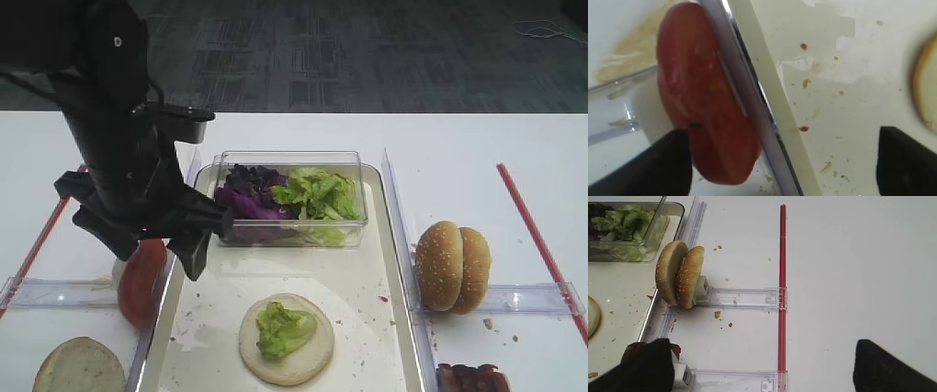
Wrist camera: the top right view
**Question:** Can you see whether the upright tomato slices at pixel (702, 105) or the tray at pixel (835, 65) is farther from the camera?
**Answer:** the tray

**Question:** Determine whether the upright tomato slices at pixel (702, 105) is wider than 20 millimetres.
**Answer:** yes

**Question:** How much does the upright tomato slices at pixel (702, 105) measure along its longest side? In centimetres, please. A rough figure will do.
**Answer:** about 9 centimetres

